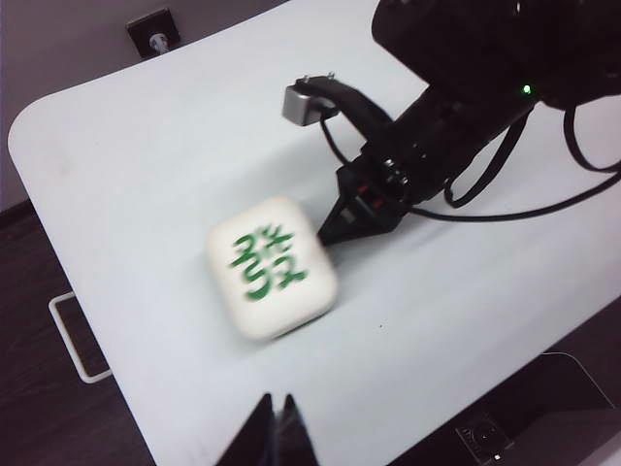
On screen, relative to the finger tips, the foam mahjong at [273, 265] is higher.
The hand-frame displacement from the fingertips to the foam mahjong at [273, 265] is 28mm to the left, 105mm down and 217mm forward.
